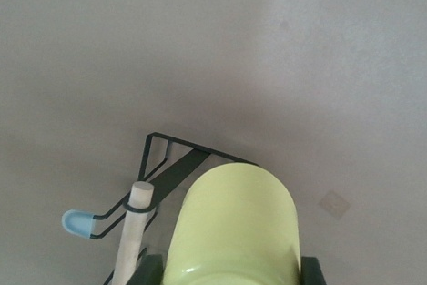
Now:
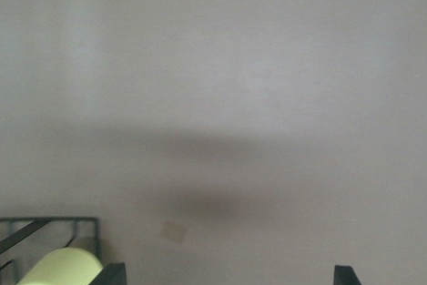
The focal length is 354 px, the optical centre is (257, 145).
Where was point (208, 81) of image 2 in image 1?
out of view
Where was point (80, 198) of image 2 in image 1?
[247, 138]
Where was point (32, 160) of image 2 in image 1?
[209, 81]
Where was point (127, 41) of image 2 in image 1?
out of view
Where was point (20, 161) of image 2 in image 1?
[196, 78]
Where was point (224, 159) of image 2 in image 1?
[425, 141]
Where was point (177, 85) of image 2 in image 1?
[401, 37]
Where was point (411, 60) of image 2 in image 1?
out of view
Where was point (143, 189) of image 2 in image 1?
[319, 148]
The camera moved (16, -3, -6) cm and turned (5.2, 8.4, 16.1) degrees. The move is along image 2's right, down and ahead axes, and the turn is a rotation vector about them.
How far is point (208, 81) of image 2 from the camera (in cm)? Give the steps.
In image 1: out of view, so can't triangulate
Depth by eye ≈ 43.6 cm
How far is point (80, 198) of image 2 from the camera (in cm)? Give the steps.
In image 1: (247, 138)
Lens distortion: small
With the camera's turn undone = (247, 138) rotated by (-5.2, -8.4, -16.1) degrees = (198, 180)
Disparity in x = 198 − 80 = 118 px
Pixels from centre = 198 − 257 = -59 px
Depth = (focal length × move right − pixels from centre × move ahead) / disparity = (354 × 16 − (-59) × (-6)) / 118 = (5664 − 354) / 118 = 5310 / 118 = 45.0 cm
